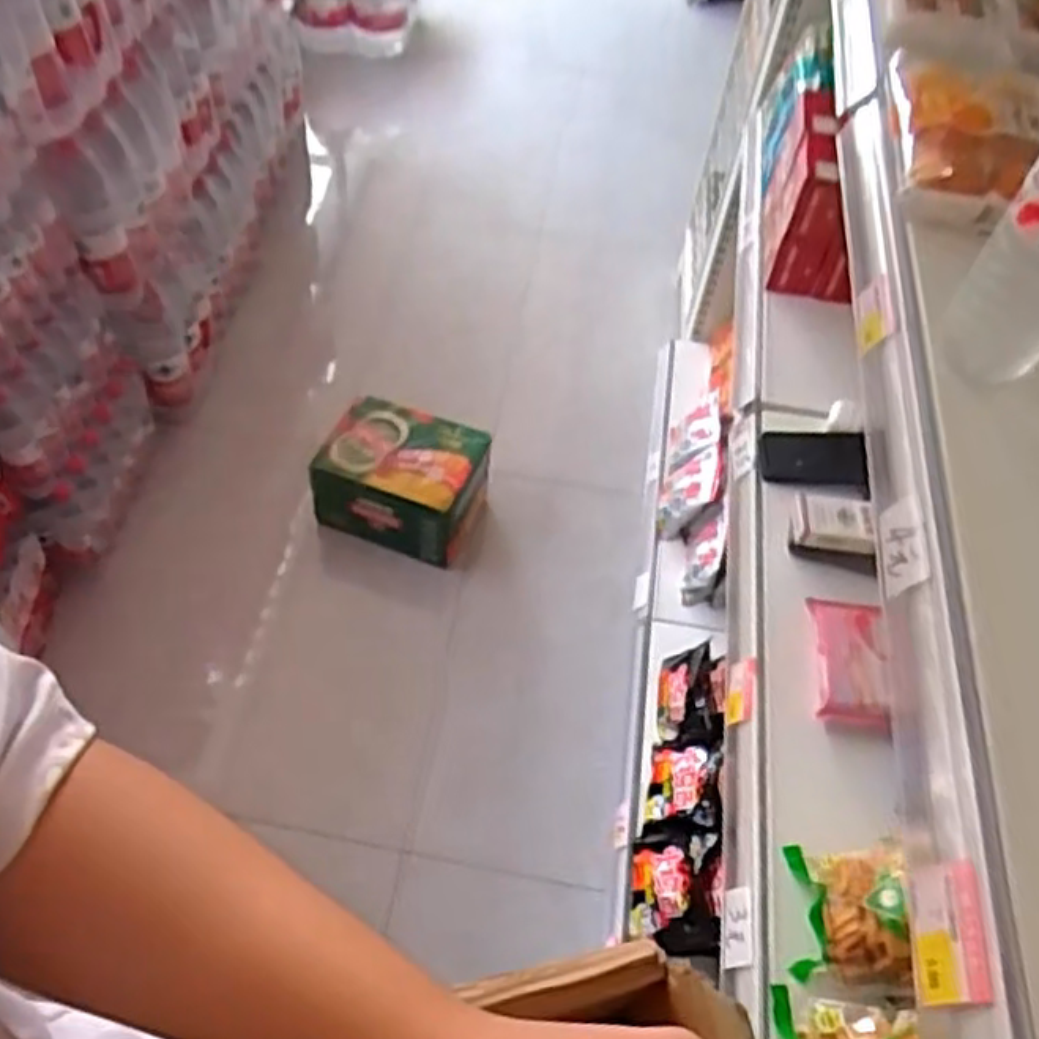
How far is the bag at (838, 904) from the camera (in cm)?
84.0
